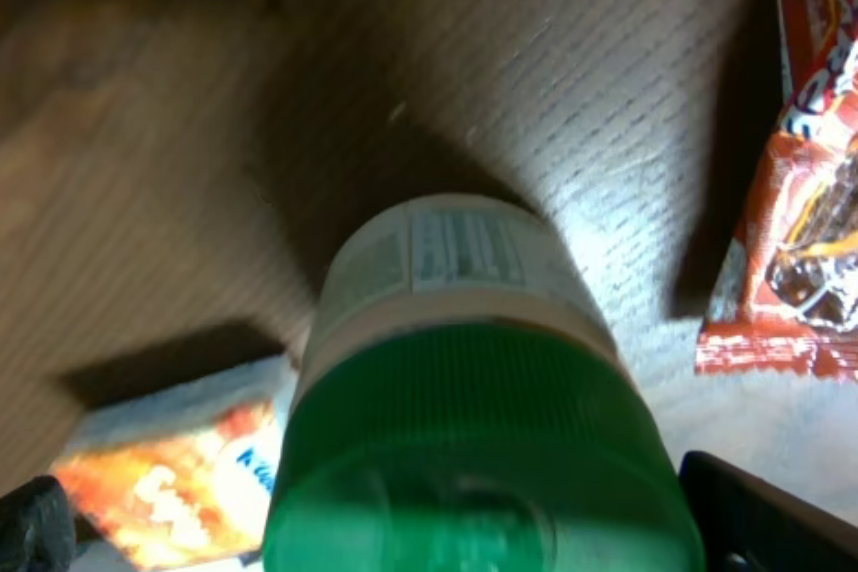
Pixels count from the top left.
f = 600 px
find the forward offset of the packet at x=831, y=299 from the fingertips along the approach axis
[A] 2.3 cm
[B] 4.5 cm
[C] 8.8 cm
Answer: B
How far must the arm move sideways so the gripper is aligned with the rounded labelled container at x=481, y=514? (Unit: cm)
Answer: right 1.7 cm
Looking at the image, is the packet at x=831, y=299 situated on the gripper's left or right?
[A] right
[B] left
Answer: A
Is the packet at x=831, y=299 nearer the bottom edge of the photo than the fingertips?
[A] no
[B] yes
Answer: A
